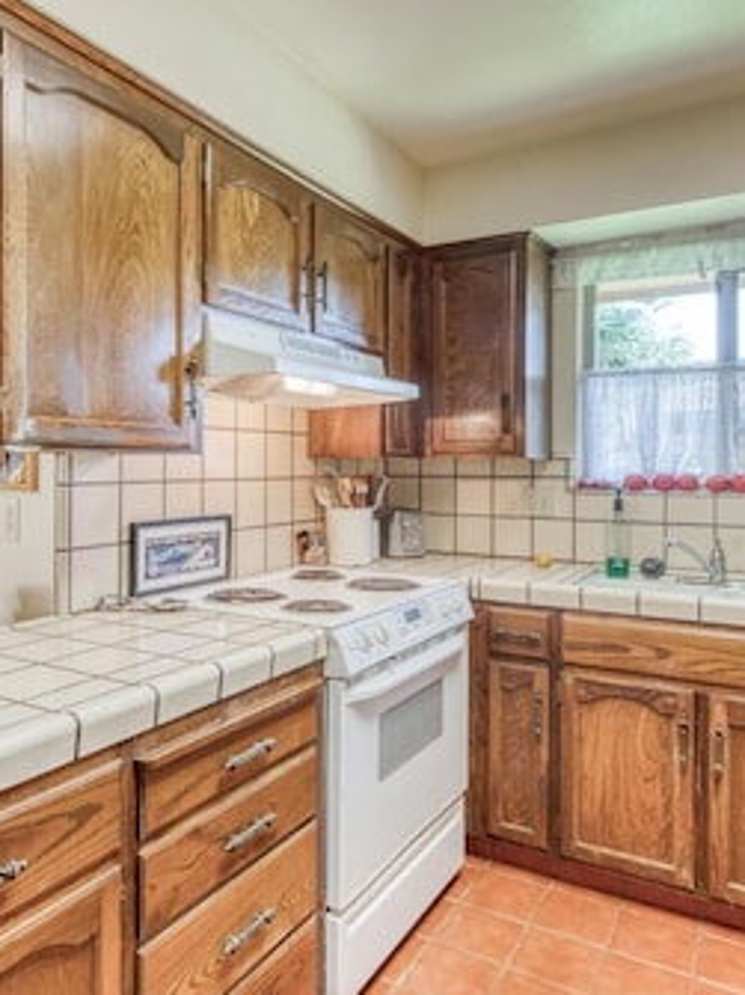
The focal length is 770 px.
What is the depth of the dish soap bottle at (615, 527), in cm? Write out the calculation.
Edges: (618, 487), (618, 579)
Physical span ≈ 31.6 cm
Apparent span = 579 - 487 = 92 px
Distance = focal length · physical span / apparent span = 770 · 31.6 / 92 = 264.5 cm
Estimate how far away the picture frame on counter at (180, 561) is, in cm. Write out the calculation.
Edges: (128, 556), (231, 556)
Physical span ≈ 28.3 cm
Apparent span = 231 - 128 = 103 px
Distance = focal length · physical span / apparent span = 770 · 28.3 / 103 = 211.6 cm
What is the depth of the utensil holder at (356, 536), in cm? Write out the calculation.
Edges: (352, 506), (352, 567)
Physical span ≈ 20.9 cm
Apparent span = 567 - 506 = 61 px
Distance = focal length · physical span / apparent span = 770 · 20.9 / 61 = 263.8 cm
